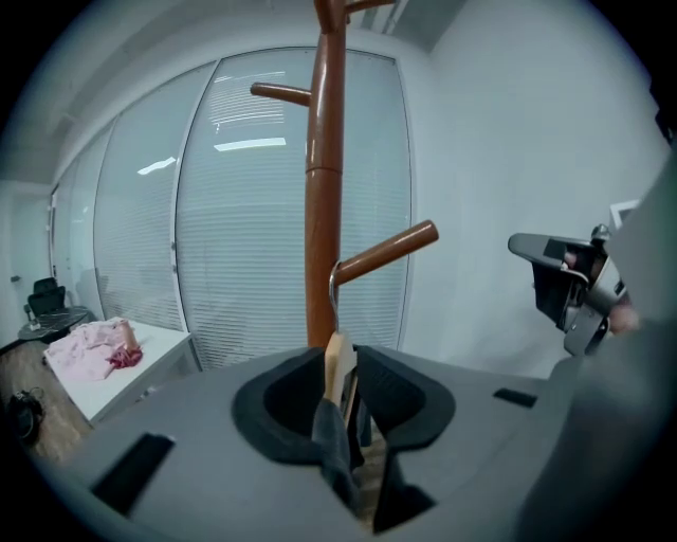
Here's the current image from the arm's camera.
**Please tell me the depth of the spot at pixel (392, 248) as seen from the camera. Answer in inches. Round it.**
About 4 in

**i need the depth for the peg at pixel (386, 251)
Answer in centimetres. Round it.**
About 10 cm

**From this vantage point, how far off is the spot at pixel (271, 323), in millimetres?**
About 610 mm

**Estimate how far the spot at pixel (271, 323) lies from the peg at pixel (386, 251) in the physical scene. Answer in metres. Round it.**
About 0.64 m

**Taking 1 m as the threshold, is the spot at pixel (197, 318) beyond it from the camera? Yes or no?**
No

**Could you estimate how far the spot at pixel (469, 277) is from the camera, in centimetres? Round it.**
About 60 cm

